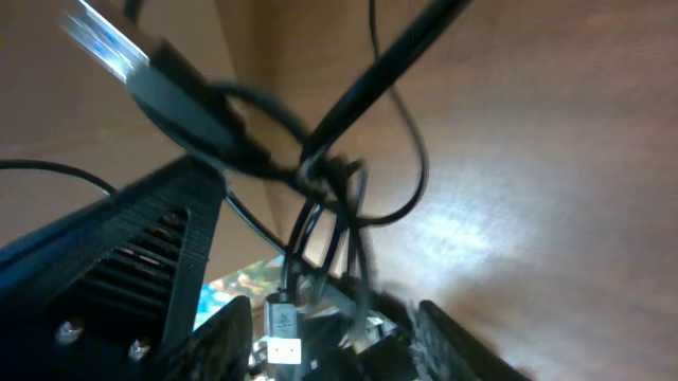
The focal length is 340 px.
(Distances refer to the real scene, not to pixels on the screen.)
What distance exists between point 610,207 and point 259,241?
79.4cm

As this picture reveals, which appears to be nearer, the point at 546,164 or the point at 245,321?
the point at 245,321

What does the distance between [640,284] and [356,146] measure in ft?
1.04

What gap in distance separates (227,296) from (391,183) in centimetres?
247.6

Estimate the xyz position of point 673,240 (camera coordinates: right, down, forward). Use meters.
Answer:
(0.195, 0.030, 0.197)

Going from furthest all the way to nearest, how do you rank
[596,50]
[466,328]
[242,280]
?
[242,280], [466,328], [596,50]

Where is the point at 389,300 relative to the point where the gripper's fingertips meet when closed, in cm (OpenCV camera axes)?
(8.0, 13.1, 41.9)

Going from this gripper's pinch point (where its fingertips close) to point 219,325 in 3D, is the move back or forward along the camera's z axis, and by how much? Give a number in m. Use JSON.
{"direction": "back", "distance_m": 0.021}

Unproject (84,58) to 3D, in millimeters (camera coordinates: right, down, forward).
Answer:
(-497, -258, 672)

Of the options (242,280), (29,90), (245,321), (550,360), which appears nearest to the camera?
(245,321)

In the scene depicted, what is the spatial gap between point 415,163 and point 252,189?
1.940 feet

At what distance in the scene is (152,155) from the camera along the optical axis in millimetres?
753

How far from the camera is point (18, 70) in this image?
2.055ft

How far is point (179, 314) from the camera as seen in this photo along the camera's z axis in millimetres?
121

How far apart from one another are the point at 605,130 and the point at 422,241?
22.4 centimetres

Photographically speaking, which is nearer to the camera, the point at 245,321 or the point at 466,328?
the point at 245,321

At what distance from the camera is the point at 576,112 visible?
0.721ft

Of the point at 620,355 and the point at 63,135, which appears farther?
the point at 63,135

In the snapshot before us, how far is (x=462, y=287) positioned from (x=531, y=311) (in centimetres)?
7.6

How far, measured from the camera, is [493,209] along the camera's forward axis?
0.30 meters

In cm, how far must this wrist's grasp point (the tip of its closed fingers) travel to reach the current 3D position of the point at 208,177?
6.4

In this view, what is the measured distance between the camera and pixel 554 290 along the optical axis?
27.2cm

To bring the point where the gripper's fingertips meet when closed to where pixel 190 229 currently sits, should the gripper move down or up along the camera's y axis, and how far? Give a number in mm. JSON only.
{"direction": "up", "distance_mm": 21}

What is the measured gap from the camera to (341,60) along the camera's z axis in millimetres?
429

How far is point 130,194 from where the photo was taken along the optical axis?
111mm

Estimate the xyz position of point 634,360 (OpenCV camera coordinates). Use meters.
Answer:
(0.206, 0.119, 0.236)

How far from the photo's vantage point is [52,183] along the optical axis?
673 mm
